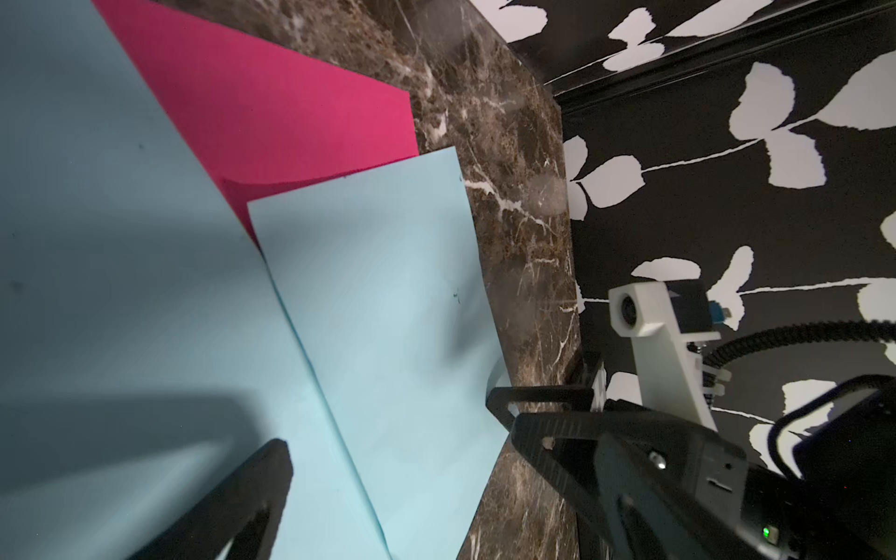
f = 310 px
### how far left-right is the large pale blue paper sheet @ (368,240) relative to the hand
In cm, please. Leave out the unit. Positive means left.
3.2

### would 20 cm of forward travel leave the gripper short of the large pale blue paper sheet @ (368,240)
Reply YES or NO.
NO.

